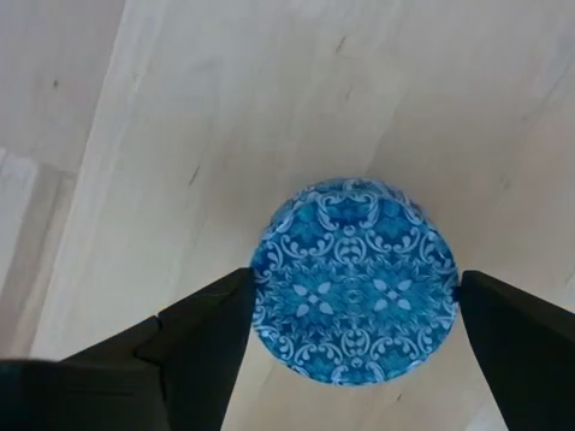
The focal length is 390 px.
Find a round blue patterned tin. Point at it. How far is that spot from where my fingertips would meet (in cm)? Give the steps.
Where the fingertips would meet: pixel (356, 286), depth ≈ 11.0 cm
Round blue patterned tin: pixel (355, 267), depth ≈ 11.1 cm
Ahead = object depth − fingertip depth = 11.1 − 11.0 = 0.1 cm
Right of the fingertips ≈ 0.0 cm
Down from the fingertips ≈ -0.5 cm
Straight-line distance = √(ahead² + right² + down²) = √(0.1² + 0.0² + (-0.5)²) = 0.5 cm
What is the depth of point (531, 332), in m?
0.075
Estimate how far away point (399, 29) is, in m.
0.126
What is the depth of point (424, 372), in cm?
16.6
